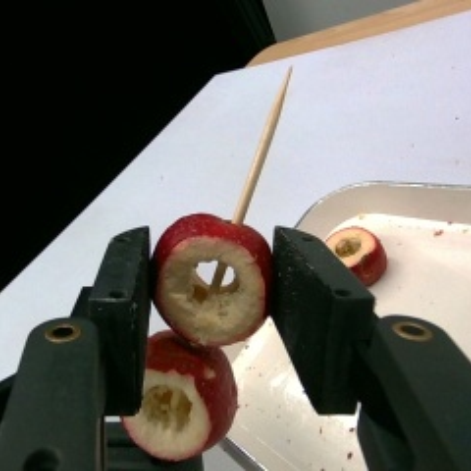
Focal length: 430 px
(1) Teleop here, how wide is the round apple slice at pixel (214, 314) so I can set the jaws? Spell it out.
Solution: Twenty-two millimetres
